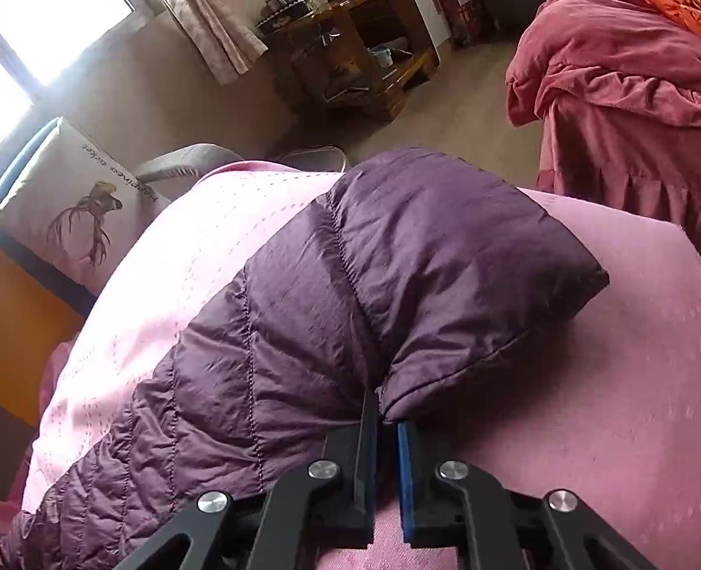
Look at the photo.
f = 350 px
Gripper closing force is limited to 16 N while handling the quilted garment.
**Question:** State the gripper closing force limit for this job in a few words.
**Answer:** 16 N

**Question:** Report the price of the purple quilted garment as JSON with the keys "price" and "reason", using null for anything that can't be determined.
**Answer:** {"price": null, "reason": "The photo does not show what the garment costs."}

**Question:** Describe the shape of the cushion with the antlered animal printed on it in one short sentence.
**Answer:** The cushion is roughly square.

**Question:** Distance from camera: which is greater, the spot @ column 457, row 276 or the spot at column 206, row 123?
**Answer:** the spot at column 206, row 123

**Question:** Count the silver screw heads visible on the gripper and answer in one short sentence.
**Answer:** There are four silver screw heads visible on the gripper.

